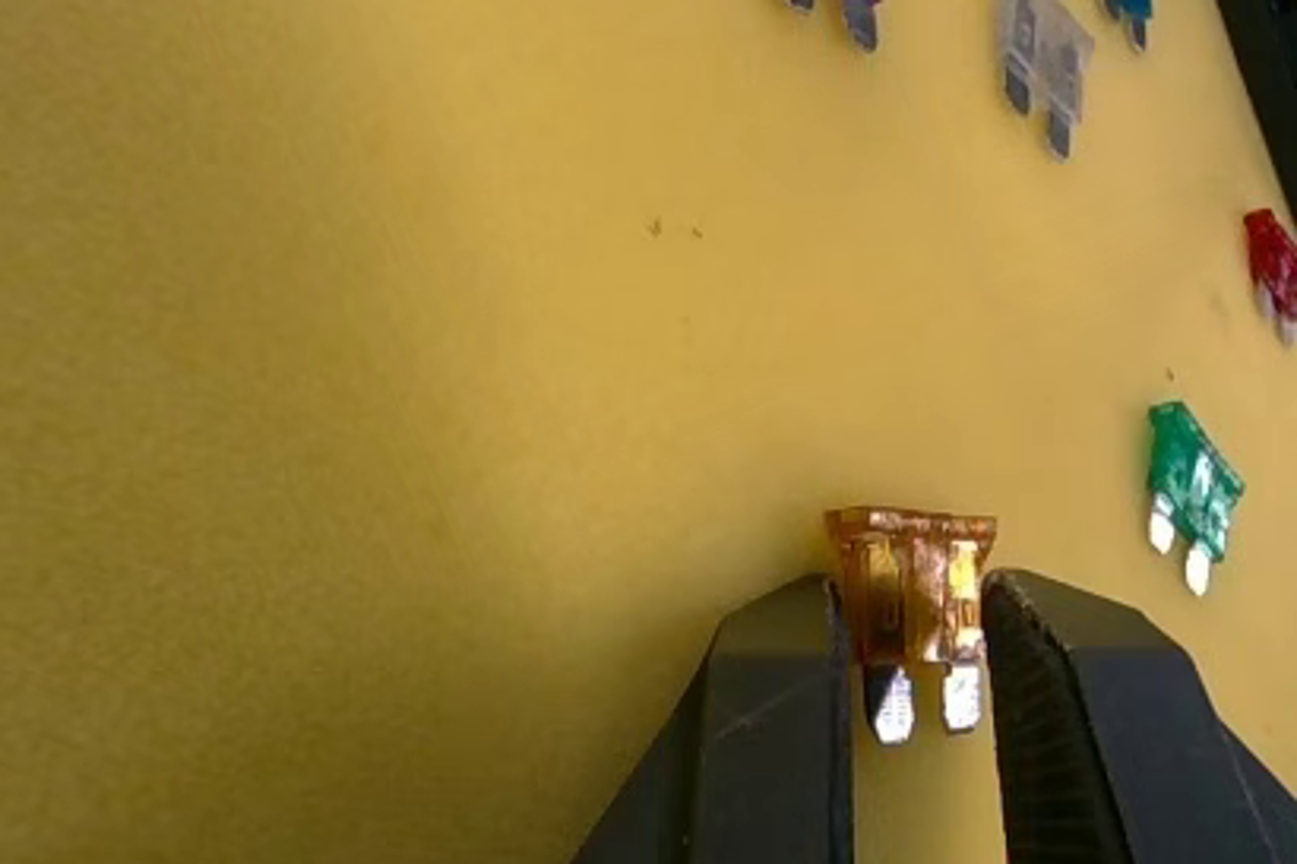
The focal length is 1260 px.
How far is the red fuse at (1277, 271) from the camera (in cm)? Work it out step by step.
Actual size ≈ 2.4 cm
Edge pixels: (1271, 214), (1286, 343)
Size in the image = √((1286 − 1271)² + (343 − 214)²) = 130 px
Depth = focal length × actual size ÷ size in the image = 1260 × 2.4 ÷ 130 = 23.3 cm
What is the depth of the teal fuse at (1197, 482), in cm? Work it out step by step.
Actual size ≈ 2.3 cm
Edge pixels: (1197, 422), (1197, 593)
Size in the image = 593 − 422 = 171 px
Depth = focal length × actual size ÷ size in the image = 1260 × 2.3 ÷ 171 = 16.9 cm
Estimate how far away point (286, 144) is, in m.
0.08
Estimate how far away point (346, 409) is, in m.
0.08
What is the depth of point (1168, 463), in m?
0.16
